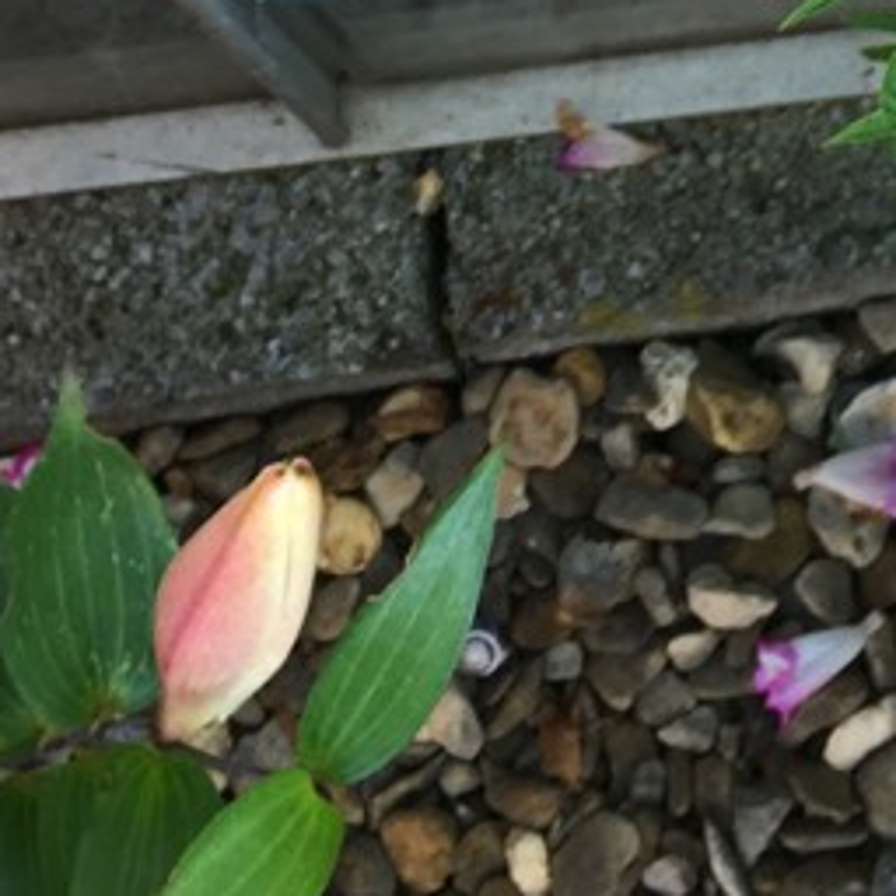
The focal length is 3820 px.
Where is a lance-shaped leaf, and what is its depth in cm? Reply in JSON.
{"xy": [400, 645], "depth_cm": 86.3}
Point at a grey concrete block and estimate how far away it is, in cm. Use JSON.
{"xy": [705, 232], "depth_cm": 124.1}
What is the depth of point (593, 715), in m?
1.194
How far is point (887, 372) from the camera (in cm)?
124.0
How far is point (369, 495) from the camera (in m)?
1.219
